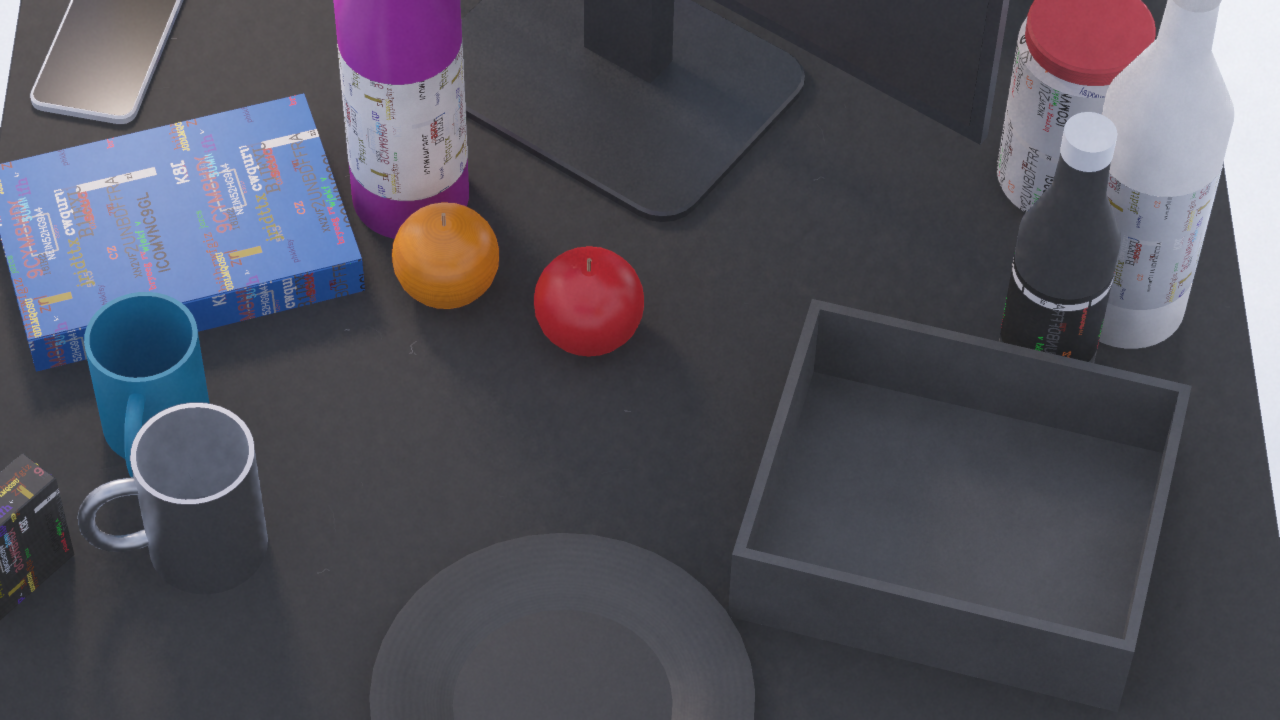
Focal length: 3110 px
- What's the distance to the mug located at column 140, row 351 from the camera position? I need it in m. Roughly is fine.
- The mug located at column 140, row 351 sits about 1.9 m away.
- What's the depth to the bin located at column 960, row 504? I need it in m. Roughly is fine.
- I'd say 1.9 m.
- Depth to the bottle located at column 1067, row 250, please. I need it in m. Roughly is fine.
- 1.8 m.
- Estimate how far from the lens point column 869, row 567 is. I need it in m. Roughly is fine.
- Depth: 1.8 m.
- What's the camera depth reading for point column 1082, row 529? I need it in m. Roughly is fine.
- 1.9 m, roughly.
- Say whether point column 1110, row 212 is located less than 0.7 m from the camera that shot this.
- no
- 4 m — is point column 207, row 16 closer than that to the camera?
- yes
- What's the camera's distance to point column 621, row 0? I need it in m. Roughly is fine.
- Close to 2.0 m.
